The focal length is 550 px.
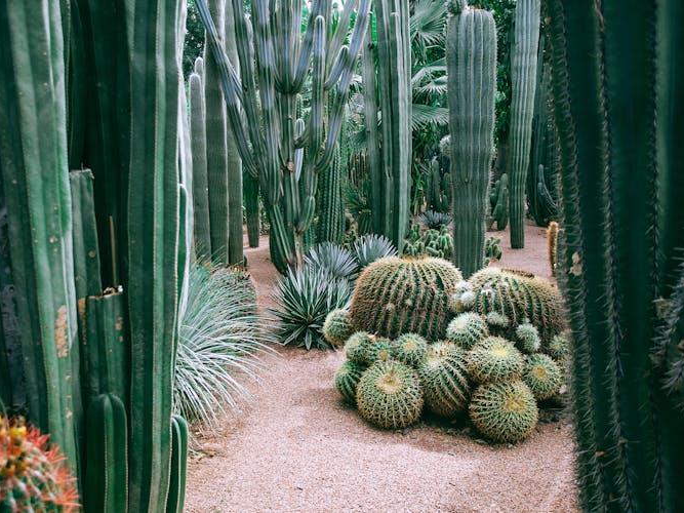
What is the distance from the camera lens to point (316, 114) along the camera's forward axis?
257 inches

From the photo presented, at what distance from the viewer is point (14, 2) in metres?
1.46

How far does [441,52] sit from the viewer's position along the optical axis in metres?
15.1

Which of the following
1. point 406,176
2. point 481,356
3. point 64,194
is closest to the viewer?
point 64,194

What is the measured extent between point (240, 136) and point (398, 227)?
2.58 meters

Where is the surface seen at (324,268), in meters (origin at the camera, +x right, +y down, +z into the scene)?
(-0.21, 0.15, 6.73)

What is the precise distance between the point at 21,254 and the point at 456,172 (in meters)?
5.79

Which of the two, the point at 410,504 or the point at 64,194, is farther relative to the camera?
the point at 410,504

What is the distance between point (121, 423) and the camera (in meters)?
1.76

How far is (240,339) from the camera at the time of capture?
4.93 meters

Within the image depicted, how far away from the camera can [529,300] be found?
13.7 ft

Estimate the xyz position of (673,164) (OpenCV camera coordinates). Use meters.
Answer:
(0.95, -0.26, 1.59)

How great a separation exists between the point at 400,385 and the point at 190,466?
4.82 ft

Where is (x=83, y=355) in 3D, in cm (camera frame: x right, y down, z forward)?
(-82, 32, 173)

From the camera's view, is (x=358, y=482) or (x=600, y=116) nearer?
(x=600, y=116)

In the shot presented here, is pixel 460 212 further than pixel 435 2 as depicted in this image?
No

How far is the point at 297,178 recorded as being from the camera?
6.90 m

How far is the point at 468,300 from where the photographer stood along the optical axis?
164 inches

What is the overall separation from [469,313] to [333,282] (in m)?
2.33

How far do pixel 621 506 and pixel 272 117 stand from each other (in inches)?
218

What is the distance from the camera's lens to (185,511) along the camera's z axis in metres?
2.81

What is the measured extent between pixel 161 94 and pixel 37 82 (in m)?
0.41

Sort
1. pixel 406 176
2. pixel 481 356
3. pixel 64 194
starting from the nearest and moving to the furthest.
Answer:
pixel 64 194, pixel 481 356, pixel 406 176
